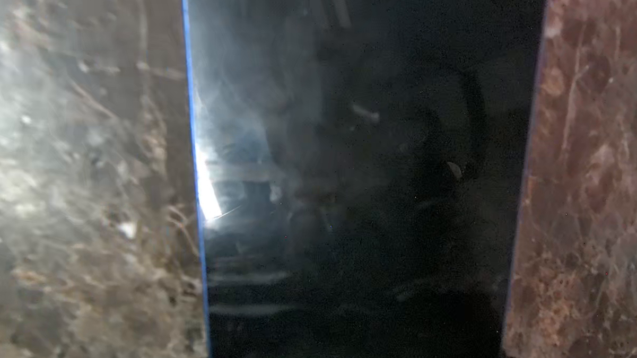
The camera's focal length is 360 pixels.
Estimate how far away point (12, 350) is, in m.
0.09
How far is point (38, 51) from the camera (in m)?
0.08
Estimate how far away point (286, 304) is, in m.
0.08
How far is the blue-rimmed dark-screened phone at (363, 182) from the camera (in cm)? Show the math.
True size: about 6.8 cm
Edges: (195, 182), (521, 182)
Size in pixels = 521 - 195 = 326 px
Depth = focal length * true size / size in pixels = 360 * 6.8 / 326 = 7.5 cm
